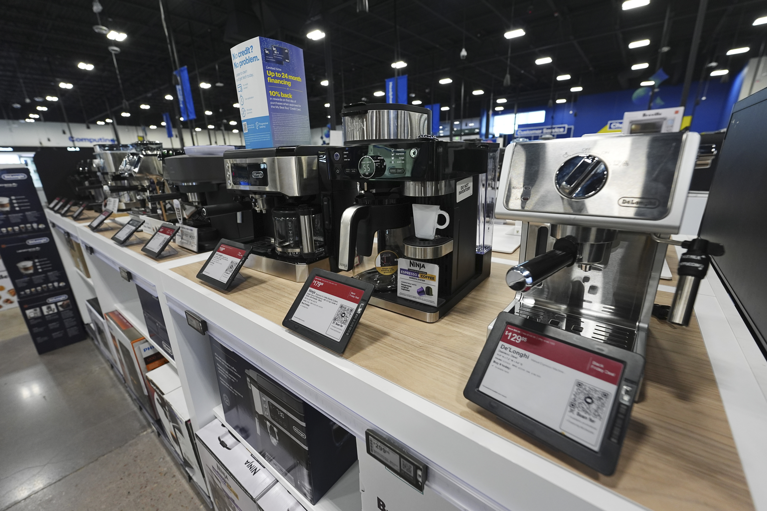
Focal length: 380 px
Question: Not the length, the width: how wide is the coffee maker at (x=595, y=228) in centimetres? Roughly is fine.
Answer: 24 cm

Question: Exceeds 10 cm in width: the black coffee maker at (x=394, y=198)? Write 1 for yes and 0 for no.
Answer: 1

Question: Roughly how long would you say the electronic price tag at (x=558, y=388) is in centimetres? Roughly is fine.
Answer: 17 cm

Question: Can you tell me which is farther away, the black coffee maker at (x=394, y=198) or the coffee maker at (x=595, y=228)?
Answer: the black coffee maker

